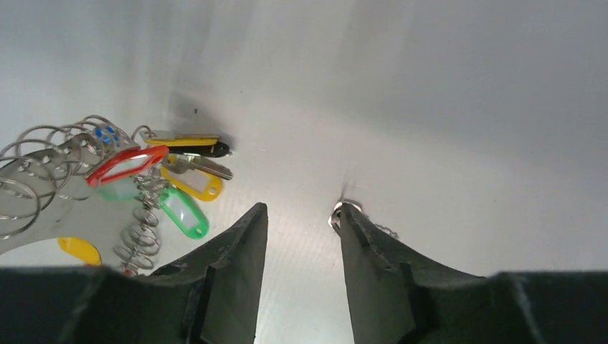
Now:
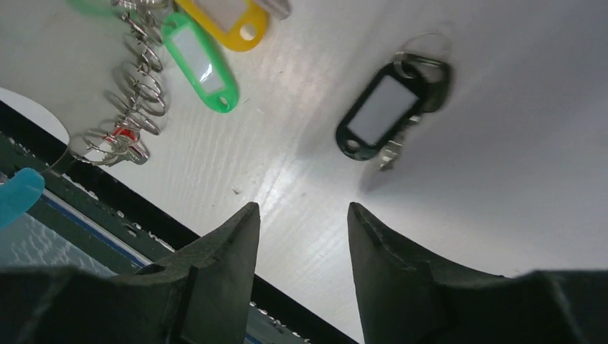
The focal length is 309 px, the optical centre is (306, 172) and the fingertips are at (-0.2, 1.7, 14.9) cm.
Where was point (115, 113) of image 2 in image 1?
[120, 261]
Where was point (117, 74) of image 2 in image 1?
[123, 234]
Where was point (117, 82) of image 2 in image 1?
[123, 240]
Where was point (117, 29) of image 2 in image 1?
[130, 205]
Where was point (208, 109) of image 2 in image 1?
[188, 239]
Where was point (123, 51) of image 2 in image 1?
[131, 219]
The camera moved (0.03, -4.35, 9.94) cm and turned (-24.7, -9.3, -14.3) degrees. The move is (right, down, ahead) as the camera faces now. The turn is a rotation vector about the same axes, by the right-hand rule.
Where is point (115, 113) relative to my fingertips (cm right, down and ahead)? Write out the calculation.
Match in image 1: (120, 261)
Lens distortion: small
Corrected for the turn = (120, 261) rotated by (24.7, 9.3, 14.3) degrees = (184, 86)
Parallax in x = 184 - 115 = 69 px
Pixels from centre = 184 - 306 = -122 px
Depth = (focal length * move right - pixels from centre * move ahead) / parallax = (309 * 0.03 - (-122) * 9.94) / 69 = (9.27 - (-1212.68)) / 69 = 1221.95 / 69 = 17.7 cm
Right of the camera ~ -11.1 cm
Down from the camera ~ -3.4 cm
Offset = (right, down, depth) - fingertips = (-11.1, -3.4, 17.7) - (-0.2, 1.7, 14.9) = (-10.9, -5.1, 2.8) cm
Would closing now pinch that exact spot? no
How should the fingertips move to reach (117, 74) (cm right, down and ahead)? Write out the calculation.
Match in image 1: (123, 234)
Lens distortion: small
Corrected for the turn = (123, 234) rotated by (24.7, 9.3, 14.3) degrees = (188, 60)
Parallax in x = 188 - 117 = 71 px
Pixels from centre = 188 - 306 = -118 px
Depth = (focal length * move right - pixels from centre * move ahead) / parallax = (309 * 0.03 - (-118) * 9.94) / 71 = (9.27 - (-1172.92)) / 71 = 1182.19 / 71 = 16.7 cm
Right of the camera ~ -10.4 cm
Down from the camera ~ -5.3 cm
Offset = (right, down, depth) - fingertips = (-10.4, -5.3, 16.7) - (-0.2, 1.7, 14.9) = (-10.2, -7.0, 1.8) cm
Would closing now pinch that exact spot? no
